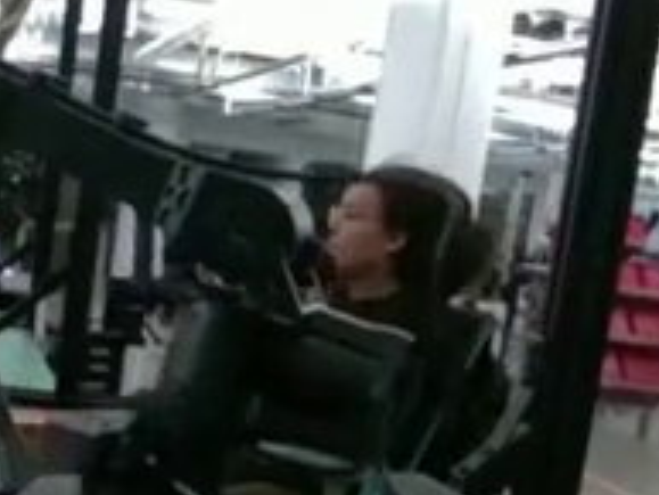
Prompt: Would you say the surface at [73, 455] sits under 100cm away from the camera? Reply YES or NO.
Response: YES

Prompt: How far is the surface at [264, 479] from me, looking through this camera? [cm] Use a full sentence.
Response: Looking through the camera, the surface at [264, 479] is about 62cm away.

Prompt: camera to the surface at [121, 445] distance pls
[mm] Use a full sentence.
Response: The surface at [121, 445] appears at a camera distance of 590mm.

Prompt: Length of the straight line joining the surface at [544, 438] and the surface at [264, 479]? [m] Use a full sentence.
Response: Taking depth into account, the surface at [544, 438] and the surface at [264, 479] are 0.23m apart.

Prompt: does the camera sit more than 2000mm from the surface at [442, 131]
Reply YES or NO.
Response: YES

